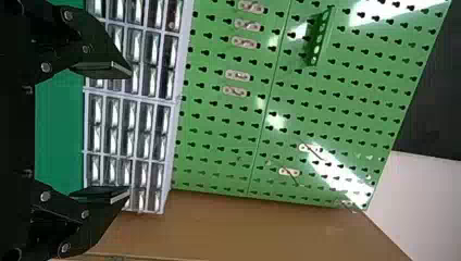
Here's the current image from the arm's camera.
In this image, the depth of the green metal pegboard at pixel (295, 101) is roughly 0.786 m.
